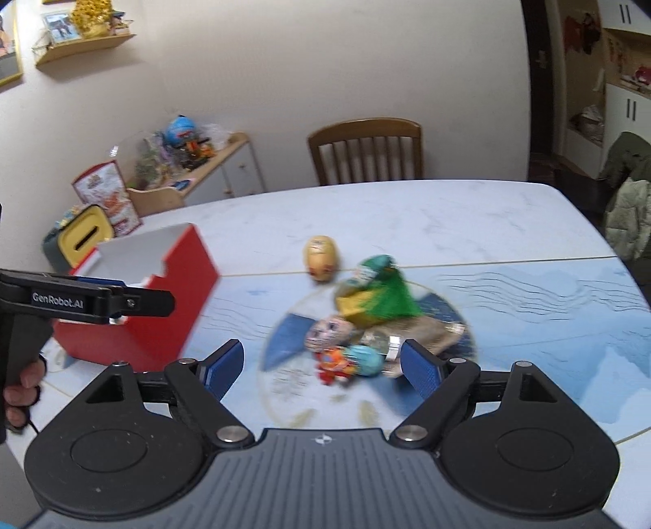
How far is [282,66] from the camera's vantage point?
1030 mm

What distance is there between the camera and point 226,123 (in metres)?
1.22

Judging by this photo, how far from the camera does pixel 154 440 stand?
0.05 meters

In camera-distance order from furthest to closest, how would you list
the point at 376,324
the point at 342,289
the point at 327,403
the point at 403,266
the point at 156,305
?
1. the point at 403,266
2. the point at 342,289
3. the point at 376,324
4. the point at 327,403
5. the point at 156,305

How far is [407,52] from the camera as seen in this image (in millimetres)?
925

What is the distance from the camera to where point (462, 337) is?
31.2 centimetres

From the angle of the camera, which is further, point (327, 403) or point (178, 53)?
point (178, 53)

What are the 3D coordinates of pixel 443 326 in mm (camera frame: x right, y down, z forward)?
(122, 56, 289)

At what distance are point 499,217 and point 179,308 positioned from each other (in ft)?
1.75

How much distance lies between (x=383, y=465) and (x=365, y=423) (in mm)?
243

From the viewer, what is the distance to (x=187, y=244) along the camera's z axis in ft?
1.35

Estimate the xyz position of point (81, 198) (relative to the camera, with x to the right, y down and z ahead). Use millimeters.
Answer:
(-708, -214, 667)

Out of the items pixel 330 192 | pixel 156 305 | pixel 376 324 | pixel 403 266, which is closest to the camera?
pixel 156 305

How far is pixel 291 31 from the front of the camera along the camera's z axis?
92.3 cm

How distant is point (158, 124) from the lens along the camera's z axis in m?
1.09

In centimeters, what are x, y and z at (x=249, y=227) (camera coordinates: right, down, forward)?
(-15.1, -9.0, 61.1)

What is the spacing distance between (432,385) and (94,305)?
0.17 m

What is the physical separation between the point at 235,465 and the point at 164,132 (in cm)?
144.4

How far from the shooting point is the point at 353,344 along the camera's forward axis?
31.5cm

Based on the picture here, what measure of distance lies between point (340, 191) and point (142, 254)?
1.410ft

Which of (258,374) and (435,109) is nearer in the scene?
(258,374)

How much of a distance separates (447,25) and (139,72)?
1279mm

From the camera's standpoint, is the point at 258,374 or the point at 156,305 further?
the point at 258,374
